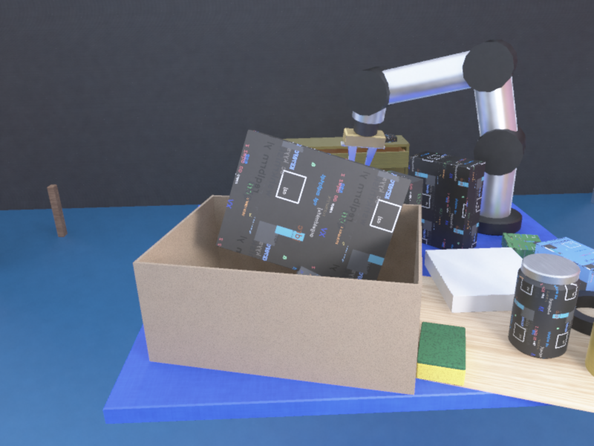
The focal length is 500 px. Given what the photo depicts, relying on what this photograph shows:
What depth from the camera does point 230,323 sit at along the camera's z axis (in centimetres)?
70.8

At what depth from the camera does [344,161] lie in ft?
2.634

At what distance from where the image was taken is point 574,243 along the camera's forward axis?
967 millimetres

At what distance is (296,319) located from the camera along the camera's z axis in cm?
68.0

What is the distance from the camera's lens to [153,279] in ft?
2.328

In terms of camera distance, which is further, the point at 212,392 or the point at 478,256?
the point at 478,256

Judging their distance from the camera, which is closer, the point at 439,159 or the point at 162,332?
the point at 162,332

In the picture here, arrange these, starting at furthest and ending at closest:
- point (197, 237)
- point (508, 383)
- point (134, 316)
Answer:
point (134, 316), point (197, 237), point (508, 383)

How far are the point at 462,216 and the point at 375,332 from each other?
19.21 inches

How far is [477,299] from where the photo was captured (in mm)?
860

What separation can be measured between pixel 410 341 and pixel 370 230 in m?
0.223

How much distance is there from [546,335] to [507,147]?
51.1cm

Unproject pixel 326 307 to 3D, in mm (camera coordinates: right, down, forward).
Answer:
(39, 112, 662)

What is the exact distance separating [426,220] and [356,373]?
52.4cm

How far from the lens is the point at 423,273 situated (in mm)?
1010

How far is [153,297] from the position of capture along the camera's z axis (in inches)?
28.41

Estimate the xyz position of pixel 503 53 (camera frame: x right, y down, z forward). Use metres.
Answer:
(0.431, -0.355, 1.040)
